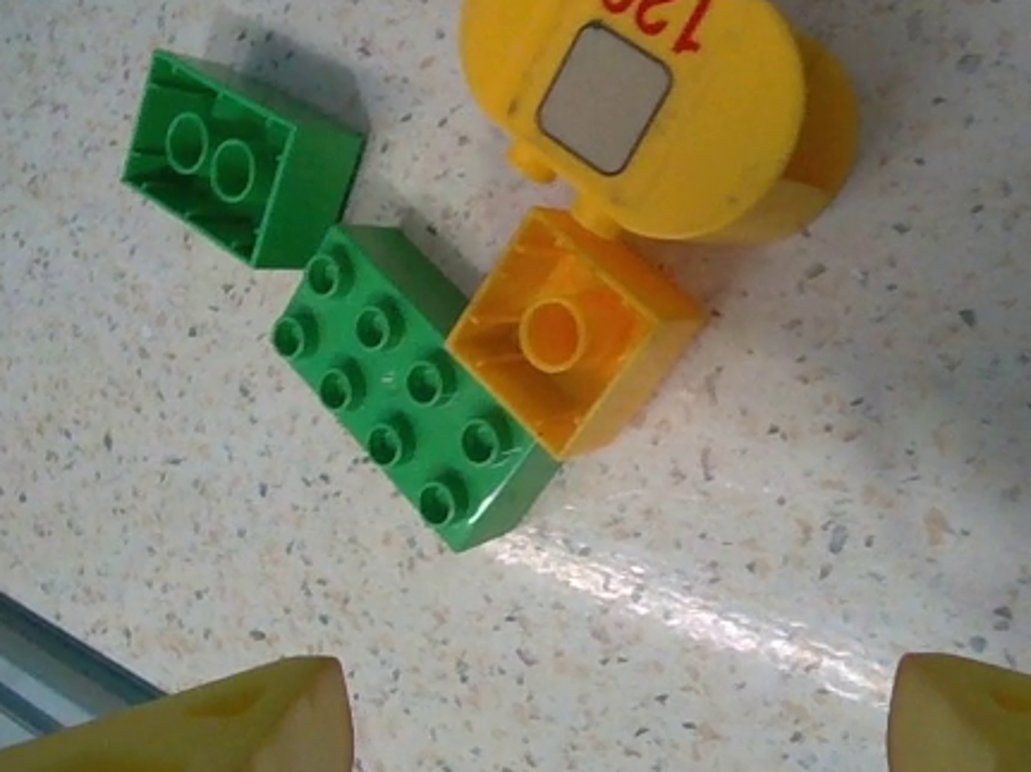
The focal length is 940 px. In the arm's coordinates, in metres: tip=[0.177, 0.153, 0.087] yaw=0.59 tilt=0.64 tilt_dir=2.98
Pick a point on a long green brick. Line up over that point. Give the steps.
Long green brick: pixel (410, 388)
Spot straight below the gripper: (831, 538)
Offset right in the image ~ -0.073 m
Offset up in the image ~ 0.026 m
Image right, in the arm's axes = (cos(yaw), sin(yaw)) = (cos(0.59), sin(0.59)) = (0.831, 0.556)
Image up, in the arm's axes = (-sin(yaw), cos(yaw)) = (-0.556, 0.831)
Move = offset right * image right + offset up * image up = -0.073 * (0.831, 0.556) + 0.026 * (-0.556, 0.831) = (-0.075, -0.019) m
Target = tip + move = (0.177, 0.153) + (-0.075, -0.019) = (0.102, 0.134) m
Length of the move = sqrt((-0.075)**2 + (-0.019)**2) = 0.077 m
Lined up before the move (within 0.02 m)? 0.077 >= 0.02, so no
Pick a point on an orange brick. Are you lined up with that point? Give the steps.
Orange brick: pixel (572, 328)
Spot straight below the gripper: (831, 538)
Offset right in the image ~ -0.041 m
Offset up in the image ~ 0.037 m
Image right, in the arm's axes = (cos(yaw), sin(yaw)) = (cos(0.59), sin(0.59)) = (0.831, 0.556)
Image up, in the arm's axes = (-sin(yaw), cos(yaw)) = (-0.556, 0.831)
Move = offset right * image right + offset up * image up = -0.041 * (0.831, 0.556) + 0.037 * (-0.556, 0.831) = (-0.055, 0.008) m
Target = tip + move = (0.177, 0.153) + (-0.055, 0.008) = (0.122, 0.161) m
Length of the move = sqrt((-0.055)**2 + 0.008**2) = 0.056 m
Lined up (within 0.02 m)? 0.056 >= 0.02, so no
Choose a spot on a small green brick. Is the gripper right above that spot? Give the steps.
Small green brick: pixel (240, 156)
Spot straight below the gripper: (831, 538)
Offset right in the image ~ -0.122 m
Offset up in the image ~ 0.075 m
Image right, in the arm's axes = (cos(yaw), sin(yaw)) = (cos(0.59), sin(0.59)) = (0.831, 0.556)
Image up, in the arm's axes = (-sin(yaw), cos(yaw)) = (-0.556, 0.831)
Move = offset right * image right + offset up * image up = -0.122 * (0.831, 0.556) + 0.075 * (-0.556, 0.831) = (-0.143, -0.006) m
Target = tip + move = (0.177, 0.153) + (-0.143, -0.006) = (0.034, 0.147) m
Length of the move = sqrt((-0.143)**2 + (-0.006)**2) = 0.143 m
Lined up (within 0.02 m)? 0.143 >= 0.02, so no
